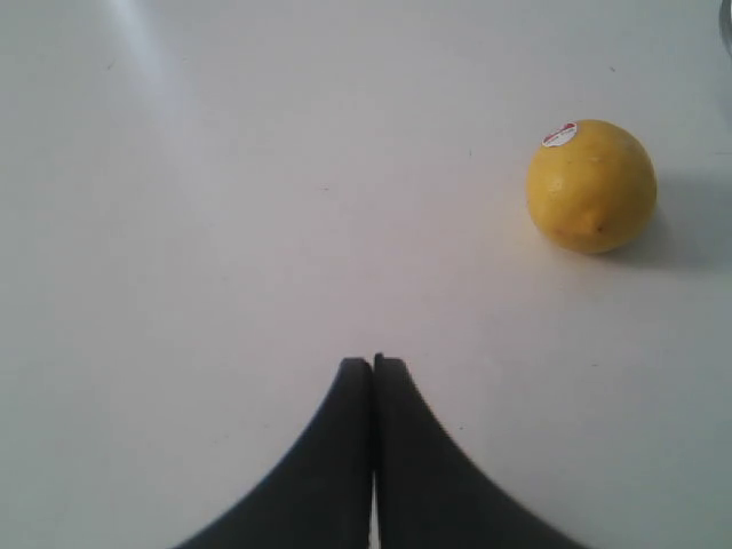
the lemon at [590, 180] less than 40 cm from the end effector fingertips Yes
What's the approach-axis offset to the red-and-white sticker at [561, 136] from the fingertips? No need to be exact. Approximately 16 cm
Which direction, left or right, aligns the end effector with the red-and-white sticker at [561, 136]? Right
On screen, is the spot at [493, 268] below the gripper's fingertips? No
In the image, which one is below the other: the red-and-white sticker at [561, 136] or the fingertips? The fingertips
